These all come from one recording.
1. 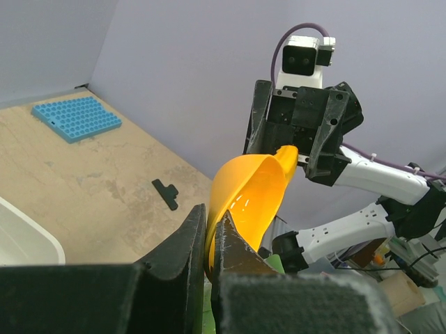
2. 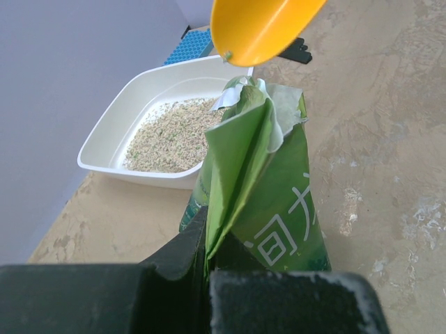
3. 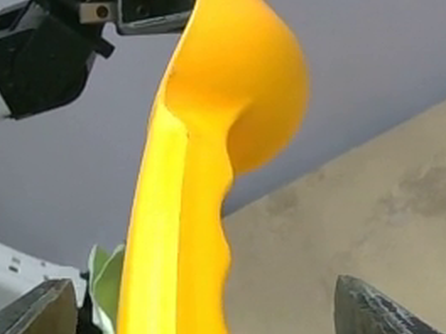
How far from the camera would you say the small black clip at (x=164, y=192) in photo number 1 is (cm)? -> Depth: 71.0 centimeters.
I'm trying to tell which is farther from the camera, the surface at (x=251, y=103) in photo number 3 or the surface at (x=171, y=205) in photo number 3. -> The surface at (x=251, y=103) in photo number 3 sits farther back.
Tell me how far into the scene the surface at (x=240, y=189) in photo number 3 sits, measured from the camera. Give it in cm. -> I'd say 88.9 centimeters.
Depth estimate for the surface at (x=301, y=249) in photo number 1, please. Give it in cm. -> Maybe 59.2 centimeters.
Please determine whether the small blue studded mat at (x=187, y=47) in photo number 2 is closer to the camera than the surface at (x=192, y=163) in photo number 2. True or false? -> False.
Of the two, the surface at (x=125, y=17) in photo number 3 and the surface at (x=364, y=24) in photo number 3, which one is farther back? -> Farther: the surface at (x=364, y=24) in photo number 3
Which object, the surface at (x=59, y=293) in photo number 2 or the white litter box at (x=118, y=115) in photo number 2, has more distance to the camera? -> I'd go with the white litter box at (x=118, y=115) in photo number 2.
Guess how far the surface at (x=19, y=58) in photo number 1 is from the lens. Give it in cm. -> Approximately 62.1 centimeters.
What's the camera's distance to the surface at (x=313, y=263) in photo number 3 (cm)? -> It's roughly 70.7 centimeters from the lens.
